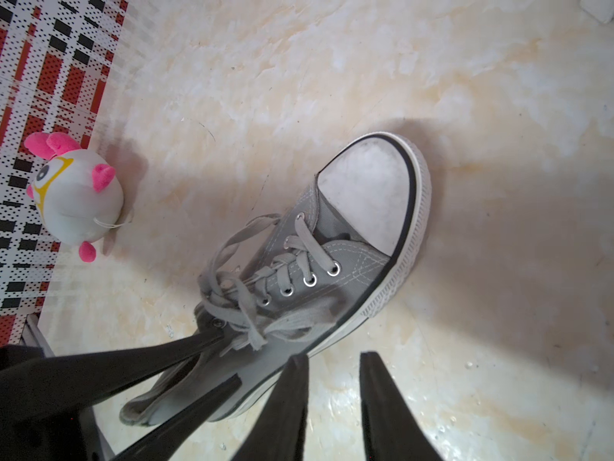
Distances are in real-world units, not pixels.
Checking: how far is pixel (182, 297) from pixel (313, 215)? The distance is about 21.3 cm.
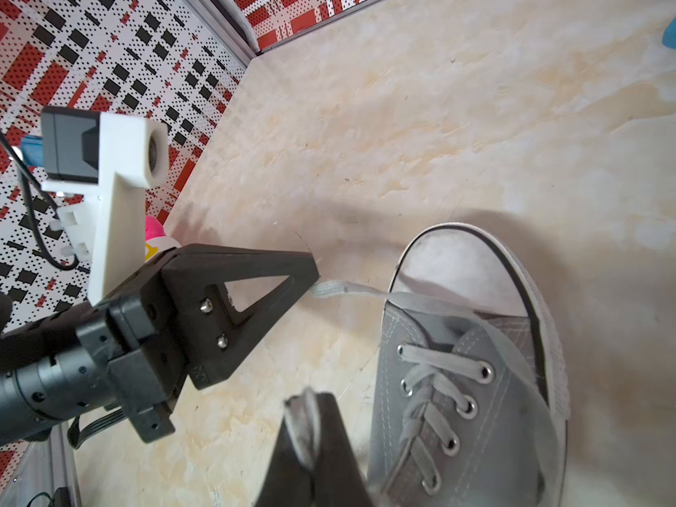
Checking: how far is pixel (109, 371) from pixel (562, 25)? The distance is about 36.2 cm.
